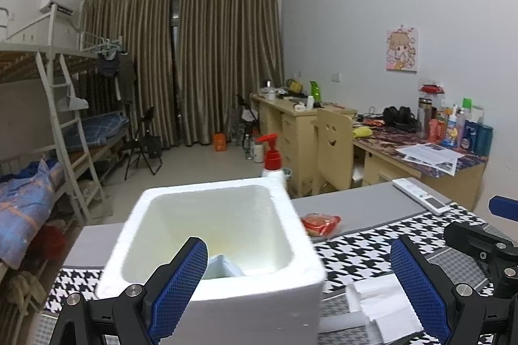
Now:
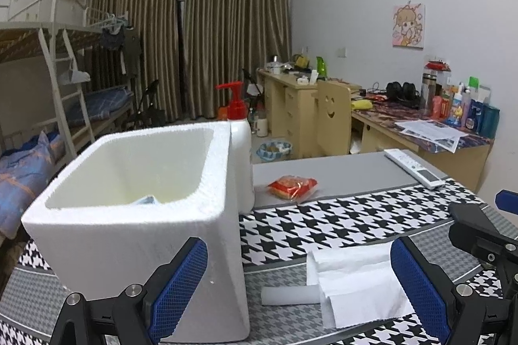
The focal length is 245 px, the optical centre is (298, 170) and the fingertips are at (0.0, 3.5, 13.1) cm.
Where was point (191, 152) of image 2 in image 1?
[245, 206]
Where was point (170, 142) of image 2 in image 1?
[224, 197]
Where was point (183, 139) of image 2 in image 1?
[236, 195]
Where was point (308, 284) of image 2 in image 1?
[351, 311]
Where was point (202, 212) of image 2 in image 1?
[308, 276]
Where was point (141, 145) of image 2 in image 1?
[194, 200]
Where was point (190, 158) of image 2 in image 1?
[245, 211]
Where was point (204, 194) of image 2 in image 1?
[303, 260]
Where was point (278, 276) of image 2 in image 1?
[324, 307]
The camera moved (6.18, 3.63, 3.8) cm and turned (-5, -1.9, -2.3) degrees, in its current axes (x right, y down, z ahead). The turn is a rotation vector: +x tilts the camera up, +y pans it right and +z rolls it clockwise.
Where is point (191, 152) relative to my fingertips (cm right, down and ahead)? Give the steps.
In image 1: (245, 206)
Lens distortion: too large to triangulate
Depth: about 25.5 cm
Right of the camera: about -12.0 cm
Down from the camera: about -2.0 cm
Offset = (right, down, depth) - fingertips = (-12.0, -2.0, 25.5) - (0.0, 3.5, 13.1) = (-12.0, -5.5, 12.4) cm
Would closing now pinch that exact spot? no
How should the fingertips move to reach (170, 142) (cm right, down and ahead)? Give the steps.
In image 1: (224, 197)
Lens distortion: too large to triangulate
Depth: about 24.5 cm
Right of the camera: about -14.3 cm
Down from the camera: about -3.1 cm
Offset = (right, down, depth) - fingertips = (-14.3, -3.1, 24.5) - (0.0, 3.5, 13.1) = (-14.3, -6.6, 11.4) cm
Would closing now pinch that exact spot? no
